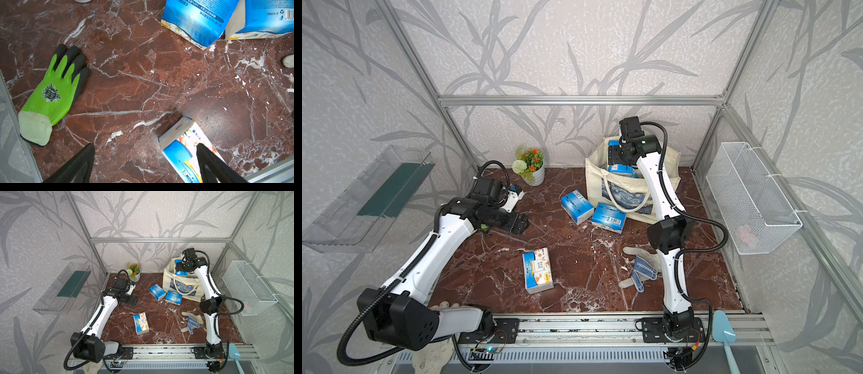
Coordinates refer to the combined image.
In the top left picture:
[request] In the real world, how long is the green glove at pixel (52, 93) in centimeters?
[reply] 22.9 cm.
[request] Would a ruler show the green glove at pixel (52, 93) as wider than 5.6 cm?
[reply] Yes.
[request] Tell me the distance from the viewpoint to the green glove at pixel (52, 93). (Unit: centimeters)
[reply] 25.4 cm.
